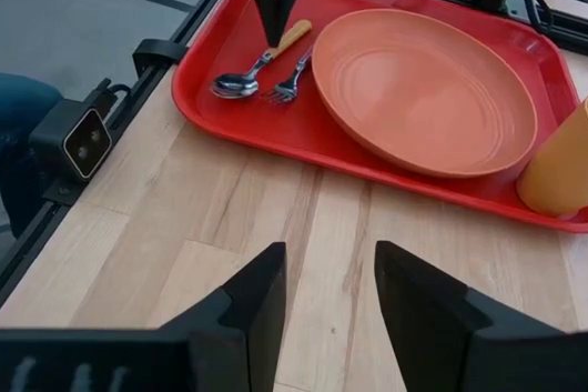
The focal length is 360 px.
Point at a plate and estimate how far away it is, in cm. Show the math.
Pixel: (427, 98)
Opposite edges: (316, 41), (529, 148)
Apparent span = √((529 − 316)² + (148 − 41)²) = 238 px
Real span ≈ 23.8 cm
Depth = focal length × real span ÷ apparent span = 360 × 23.8 ÷ 238 = 36.0 cm
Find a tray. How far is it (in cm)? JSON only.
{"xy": [294, 130], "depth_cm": 35.0}
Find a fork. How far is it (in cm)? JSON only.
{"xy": [284, 92], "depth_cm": 36.8}
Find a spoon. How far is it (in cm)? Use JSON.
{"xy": [232, 86], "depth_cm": 34.3}
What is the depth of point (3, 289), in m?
0.234
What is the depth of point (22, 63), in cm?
141.0
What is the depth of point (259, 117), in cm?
35.1
